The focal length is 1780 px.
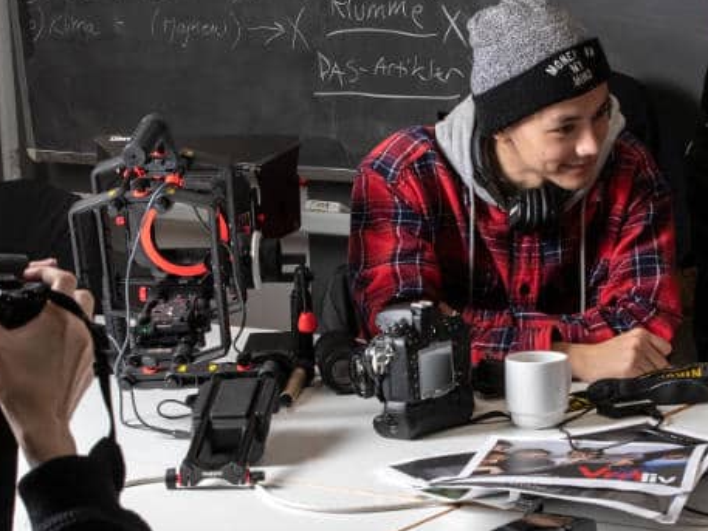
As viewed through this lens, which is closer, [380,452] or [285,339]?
[380,452]

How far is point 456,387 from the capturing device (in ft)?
7.91

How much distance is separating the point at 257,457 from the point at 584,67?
3.12 feet

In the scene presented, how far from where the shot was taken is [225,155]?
2573 millimetres

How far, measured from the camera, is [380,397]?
243 centimetres

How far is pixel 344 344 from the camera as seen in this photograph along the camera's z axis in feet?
8.70

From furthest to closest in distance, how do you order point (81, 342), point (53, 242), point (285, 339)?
1. point (53, 242)
2. point (285, 339)
3. point (81, 342)

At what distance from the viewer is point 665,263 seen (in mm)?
2948

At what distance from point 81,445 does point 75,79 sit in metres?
2.52

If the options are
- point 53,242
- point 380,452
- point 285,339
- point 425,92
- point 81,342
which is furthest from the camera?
point 425,92

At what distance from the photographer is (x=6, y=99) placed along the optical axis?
4.88m

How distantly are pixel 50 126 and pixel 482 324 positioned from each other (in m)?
2.30

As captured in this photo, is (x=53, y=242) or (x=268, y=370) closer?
(x=268, y=370)

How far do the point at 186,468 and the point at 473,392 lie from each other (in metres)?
0.48

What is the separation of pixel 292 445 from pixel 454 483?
39cm

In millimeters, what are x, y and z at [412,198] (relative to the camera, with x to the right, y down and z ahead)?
(96, -108, 2910)

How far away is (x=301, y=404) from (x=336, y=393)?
0.25 feet

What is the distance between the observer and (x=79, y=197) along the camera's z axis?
2908 millimetres

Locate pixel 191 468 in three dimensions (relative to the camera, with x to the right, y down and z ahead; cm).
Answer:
(-20, 25, 220)

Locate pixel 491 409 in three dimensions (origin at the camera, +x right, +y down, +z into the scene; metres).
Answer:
(0.19, 0.20, 2.50)

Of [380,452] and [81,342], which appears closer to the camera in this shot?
[81,342]

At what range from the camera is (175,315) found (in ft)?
8.34

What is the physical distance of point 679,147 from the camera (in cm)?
384
